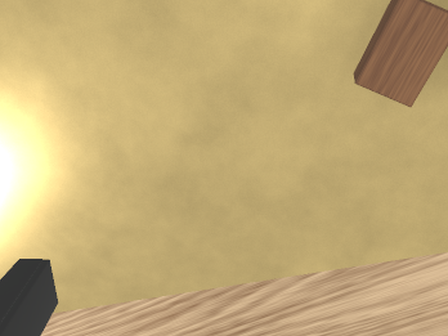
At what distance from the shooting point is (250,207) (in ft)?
1.158

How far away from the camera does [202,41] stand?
0.304 meters

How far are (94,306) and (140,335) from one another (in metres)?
0.049

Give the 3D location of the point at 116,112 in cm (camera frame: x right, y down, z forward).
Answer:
(-7.2, -3.7, 33.8)

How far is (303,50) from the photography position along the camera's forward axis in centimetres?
29.5

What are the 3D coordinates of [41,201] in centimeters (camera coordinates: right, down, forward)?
(-13.9, 2.6, 38.5)

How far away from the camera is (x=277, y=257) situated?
0.369 meters

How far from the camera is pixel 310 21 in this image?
0.286 m

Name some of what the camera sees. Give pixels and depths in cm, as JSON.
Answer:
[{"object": "block", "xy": [406, 48], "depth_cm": 26.2}]

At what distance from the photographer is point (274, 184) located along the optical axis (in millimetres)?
341

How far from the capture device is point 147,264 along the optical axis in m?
0.396

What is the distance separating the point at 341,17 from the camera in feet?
0.925
